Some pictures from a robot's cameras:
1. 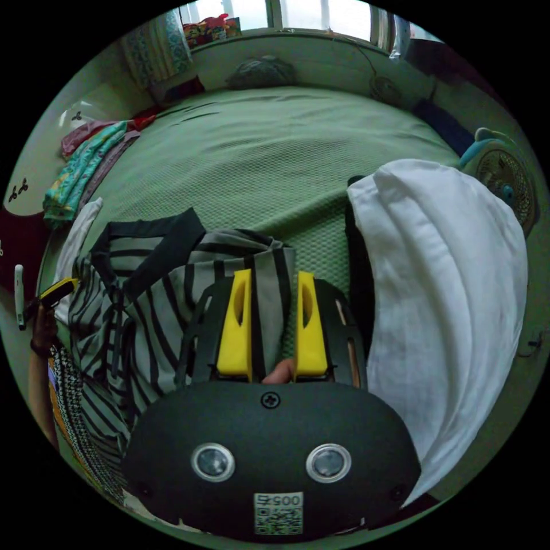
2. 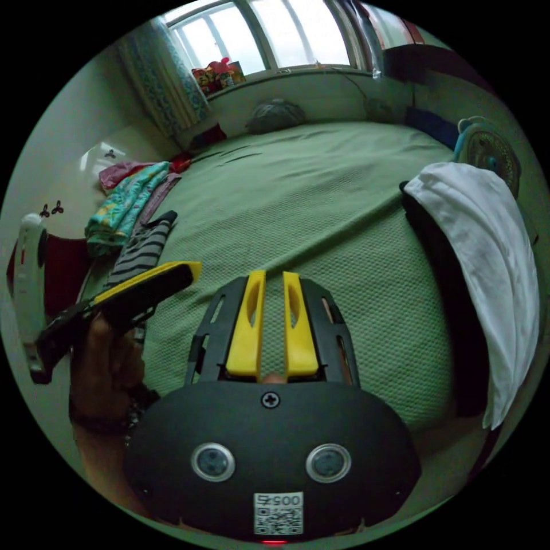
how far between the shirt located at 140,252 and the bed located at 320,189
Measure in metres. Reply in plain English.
I get 0.53m.

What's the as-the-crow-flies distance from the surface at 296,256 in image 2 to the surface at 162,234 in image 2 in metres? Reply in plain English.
About 0.41m apart.

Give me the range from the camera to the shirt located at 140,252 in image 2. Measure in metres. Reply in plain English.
It's 0.36m away.

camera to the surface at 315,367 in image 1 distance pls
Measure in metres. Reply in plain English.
Approximately 0.06m.

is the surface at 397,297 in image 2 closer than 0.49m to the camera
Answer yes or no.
Yes

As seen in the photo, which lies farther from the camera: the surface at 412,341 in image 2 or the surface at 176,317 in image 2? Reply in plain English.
The surface at 176,317 in image 2, by depth.

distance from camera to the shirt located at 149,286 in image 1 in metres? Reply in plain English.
It's roughly 0.19m from the lens.

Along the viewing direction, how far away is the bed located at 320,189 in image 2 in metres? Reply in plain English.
Around 0.36m.

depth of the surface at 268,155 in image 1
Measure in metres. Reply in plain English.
About 0.27m from the camera.

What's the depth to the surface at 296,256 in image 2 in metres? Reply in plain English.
I'd say 0.28m.

